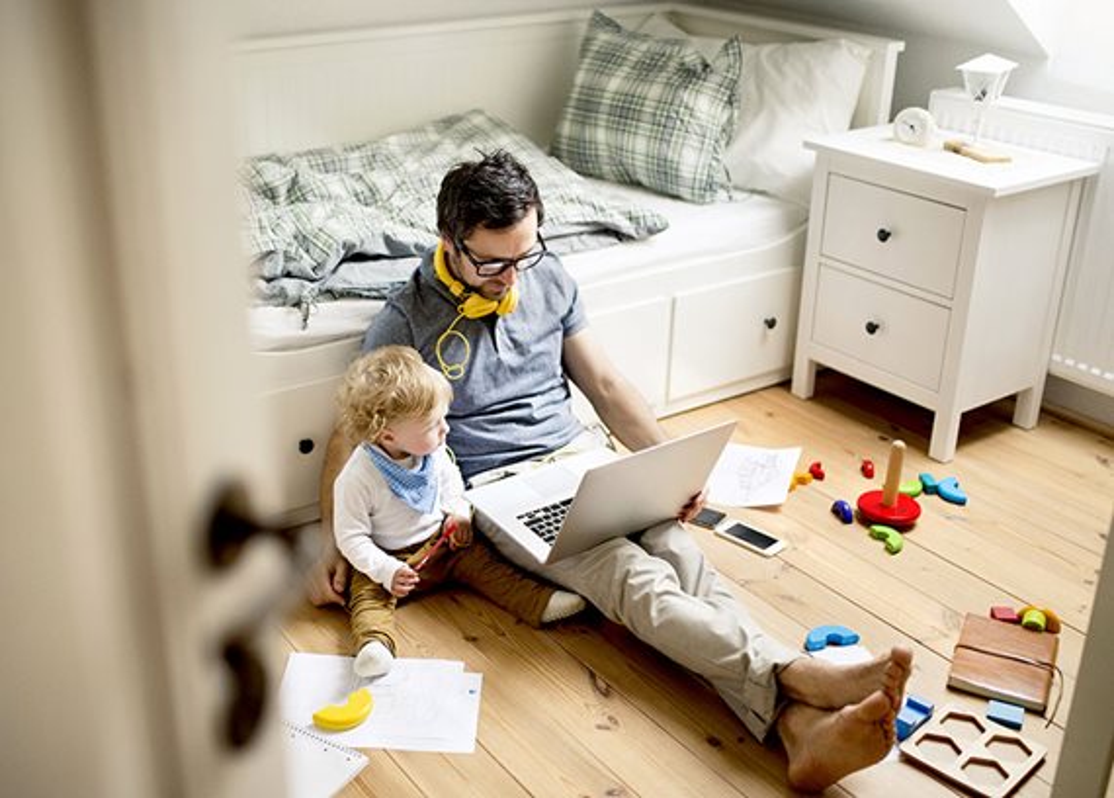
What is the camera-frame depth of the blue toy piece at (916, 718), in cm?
185.2
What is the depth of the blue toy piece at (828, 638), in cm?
201.0
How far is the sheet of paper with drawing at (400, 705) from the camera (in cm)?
185.8
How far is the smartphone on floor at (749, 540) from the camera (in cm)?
233.2
